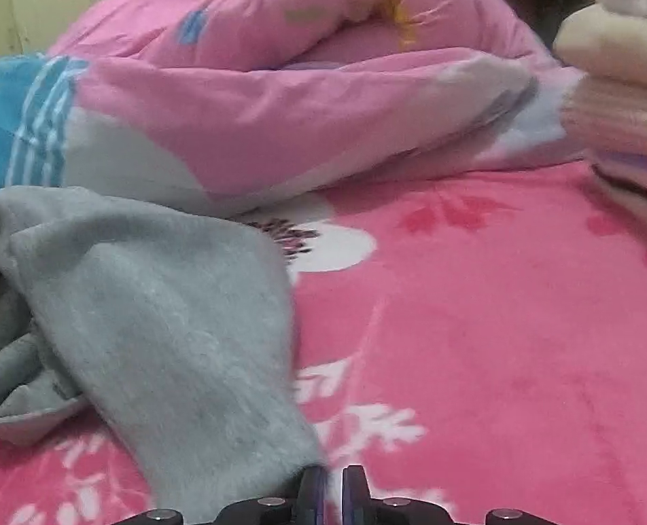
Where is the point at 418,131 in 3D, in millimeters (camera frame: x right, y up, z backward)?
(100, 144, -530)

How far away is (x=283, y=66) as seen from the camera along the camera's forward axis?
0.67 metres

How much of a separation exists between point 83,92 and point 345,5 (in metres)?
0.33

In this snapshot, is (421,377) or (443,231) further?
(443,231)

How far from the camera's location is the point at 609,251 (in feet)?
1.25

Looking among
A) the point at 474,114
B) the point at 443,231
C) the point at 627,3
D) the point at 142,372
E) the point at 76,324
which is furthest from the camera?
the point at 474,114

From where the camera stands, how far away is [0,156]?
0.48 meters

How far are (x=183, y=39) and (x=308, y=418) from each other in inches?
22.24

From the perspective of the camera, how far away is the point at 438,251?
1.365ft

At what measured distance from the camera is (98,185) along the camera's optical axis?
0.49m

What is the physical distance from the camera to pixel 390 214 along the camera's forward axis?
1.684ft

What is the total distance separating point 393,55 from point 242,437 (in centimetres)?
52.3

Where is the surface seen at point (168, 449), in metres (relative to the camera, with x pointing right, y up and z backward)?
(-0.062, -0.071, -0.182)

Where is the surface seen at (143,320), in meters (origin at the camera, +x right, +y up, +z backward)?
(-0.081, -0.024, -0.217)

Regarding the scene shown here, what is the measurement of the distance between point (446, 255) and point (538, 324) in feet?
0.41

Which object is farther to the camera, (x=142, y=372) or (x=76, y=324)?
(x=76, y=324)

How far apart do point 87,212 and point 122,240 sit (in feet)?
0.09

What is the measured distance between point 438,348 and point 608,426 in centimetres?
11.0

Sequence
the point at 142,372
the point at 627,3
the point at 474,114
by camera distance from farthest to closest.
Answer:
the point at 474,114 → the point at 627,3 → the point at 142,372

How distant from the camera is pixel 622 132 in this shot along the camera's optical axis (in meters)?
0.38

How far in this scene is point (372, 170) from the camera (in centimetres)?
56.1

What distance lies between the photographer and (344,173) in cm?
53.3
